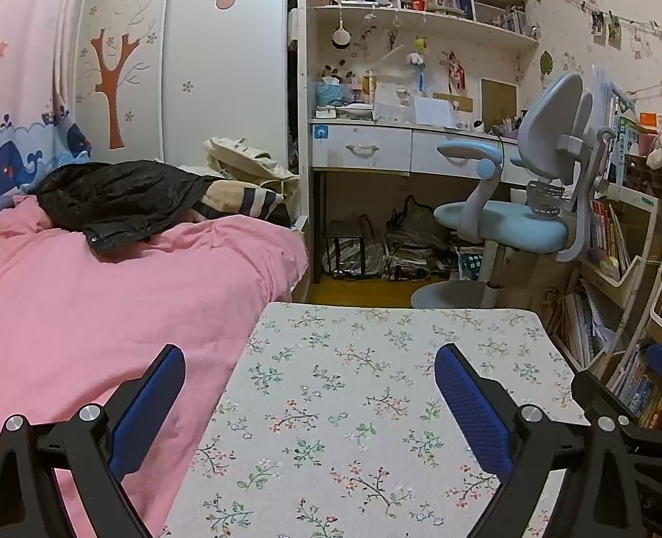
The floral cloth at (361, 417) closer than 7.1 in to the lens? No
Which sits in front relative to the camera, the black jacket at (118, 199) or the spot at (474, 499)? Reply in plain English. The spot at (474, 499), by the look of it.
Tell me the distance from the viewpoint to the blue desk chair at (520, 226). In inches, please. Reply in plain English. 26.7 in from the camera.
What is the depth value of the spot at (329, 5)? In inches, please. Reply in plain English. Somewhere near 41.9 in.
